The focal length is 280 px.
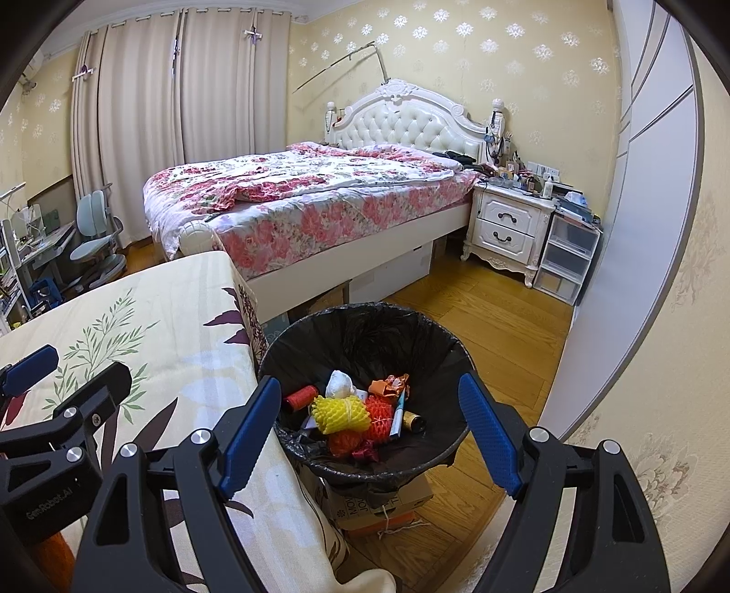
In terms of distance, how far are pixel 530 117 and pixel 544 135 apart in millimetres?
165

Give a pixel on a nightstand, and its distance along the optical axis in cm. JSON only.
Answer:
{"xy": [507, 228], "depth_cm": 153.4}

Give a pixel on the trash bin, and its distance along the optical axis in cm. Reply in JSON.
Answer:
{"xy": [365, 461], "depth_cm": 31.0}

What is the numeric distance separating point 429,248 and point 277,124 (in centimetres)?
255.1

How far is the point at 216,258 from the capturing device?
0.413 meters

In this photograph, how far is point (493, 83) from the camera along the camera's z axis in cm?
142.6

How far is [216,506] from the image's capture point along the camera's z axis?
4.4cm

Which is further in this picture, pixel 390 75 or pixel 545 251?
pixel 390 75

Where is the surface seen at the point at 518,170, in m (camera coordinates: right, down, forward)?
(1.055, -0.961, 1.590)

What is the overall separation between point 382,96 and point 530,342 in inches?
91.98

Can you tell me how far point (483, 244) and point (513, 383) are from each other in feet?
3.321

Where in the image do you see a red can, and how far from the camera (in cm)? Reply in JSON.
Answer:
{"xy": [301, 396], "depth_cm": 35.8}

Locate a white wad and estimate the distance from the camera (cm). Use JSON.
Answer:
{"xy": [340, 383], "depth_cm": 38.7}

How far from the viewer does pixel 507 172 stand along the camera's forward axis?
5.195ft

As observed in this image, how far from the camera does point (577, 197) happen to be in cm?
122.1

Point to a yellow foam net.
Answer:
(340, 414)

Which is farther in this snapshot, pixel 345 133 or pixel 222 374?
pixel 345 133

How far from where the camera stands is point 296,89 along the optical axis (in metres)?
2.512

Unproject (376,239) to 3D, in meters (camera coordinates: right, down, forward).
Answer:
(0.033, -0.279, 1.128)

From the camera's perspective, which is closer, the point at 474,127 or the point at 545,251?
the point at 545,251

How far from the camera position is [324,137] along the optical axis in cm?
269.0

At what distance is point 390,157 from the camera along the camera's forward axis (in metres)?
1.695

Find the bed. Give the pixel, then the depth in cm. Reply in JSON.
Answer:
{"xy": [310, 201], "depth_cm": 82.1}
